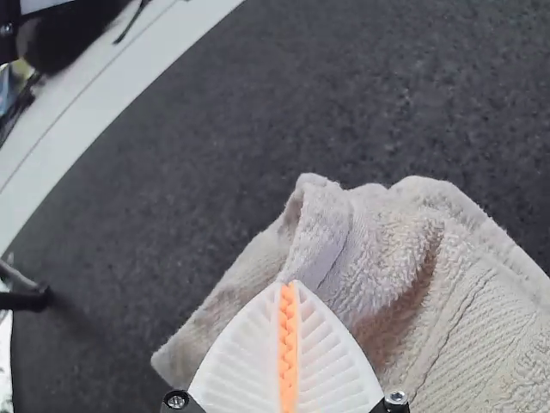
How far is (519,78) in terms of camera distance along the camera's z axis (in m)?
0.193

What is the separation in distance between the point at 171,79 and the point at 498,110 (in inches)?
11.50

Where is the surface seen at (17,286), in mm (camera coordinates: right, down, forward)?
(-239, 64, 362)

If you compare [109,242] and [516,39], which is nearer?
[516,39]

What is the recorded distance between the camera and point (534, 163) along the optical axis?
6.60 inches

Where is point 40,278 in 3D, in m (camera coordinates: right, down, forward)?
(-0.203, 0.052, 0.348)

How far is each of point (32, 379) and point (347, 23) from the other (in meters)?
0.340

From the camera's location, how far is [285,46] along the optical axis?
319mm

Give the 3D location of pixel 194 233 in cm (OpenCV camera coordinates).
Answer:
(-4.8, 0.9, 26.0)

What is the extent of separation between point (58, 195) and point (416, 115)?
34.2cm

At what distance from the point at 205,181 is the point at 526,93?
0.189 metres

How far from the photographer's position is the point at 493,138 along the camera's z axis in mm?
185

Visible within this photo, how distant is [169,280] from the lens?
0.825 ft

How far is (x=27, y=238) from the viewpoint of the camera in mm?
407

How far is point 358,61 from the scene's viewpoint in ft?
0.870

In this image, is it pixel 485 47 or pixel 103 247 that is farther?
pixel 103 247

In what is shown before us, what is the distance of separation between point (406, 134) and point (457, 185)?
42 mm

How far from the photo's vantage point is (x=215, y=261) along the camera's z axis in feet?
0.784

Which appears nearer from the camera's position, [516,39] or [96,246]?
[516,39]

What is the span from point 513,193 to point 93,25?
81.6 centimetres

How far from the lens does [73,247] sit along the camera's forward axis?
0.338 metres
